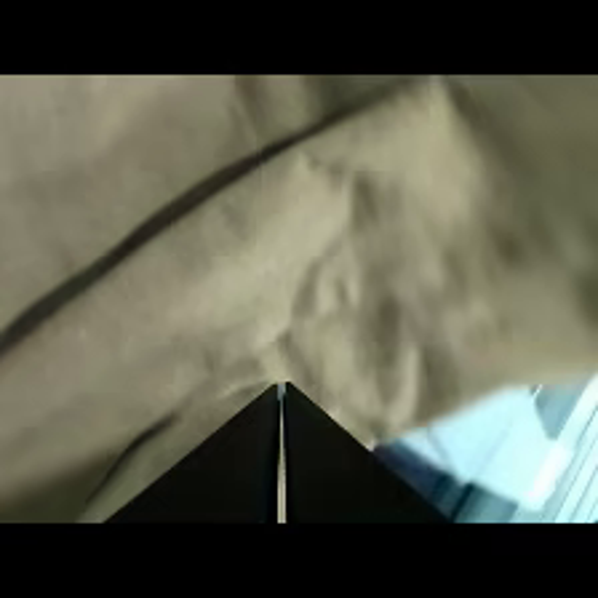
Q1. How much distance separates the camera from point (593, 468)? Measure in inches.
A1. Close to 20.6 inches.

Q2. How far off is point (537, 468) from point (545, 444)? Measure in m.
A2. About 0.017 meters, straight-line.

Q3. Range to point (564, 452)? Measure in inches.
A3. I'd say 18.6 inches.

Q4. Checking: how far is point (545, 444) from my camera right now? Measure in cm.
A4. It's about 44.0 centimeters away.

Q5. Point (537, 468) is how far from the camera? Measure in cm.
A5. Roughly 43.9 centimeters from the viewpoint.

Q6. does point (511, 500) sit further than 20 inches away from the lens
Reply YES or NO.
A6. NO

